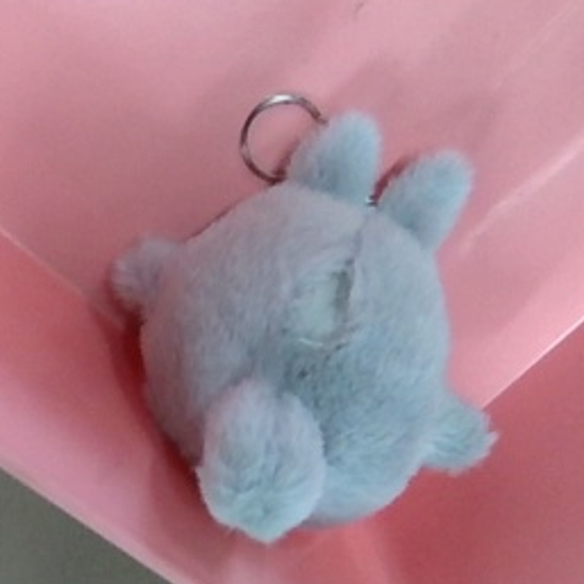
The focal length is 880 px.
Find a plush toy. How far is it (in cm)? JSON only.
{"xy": [294, 321], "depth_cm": 21.1}
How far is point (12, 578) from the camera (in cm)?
31.9
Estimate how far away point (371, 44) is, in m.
0.245
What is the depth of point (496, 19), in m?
0.245
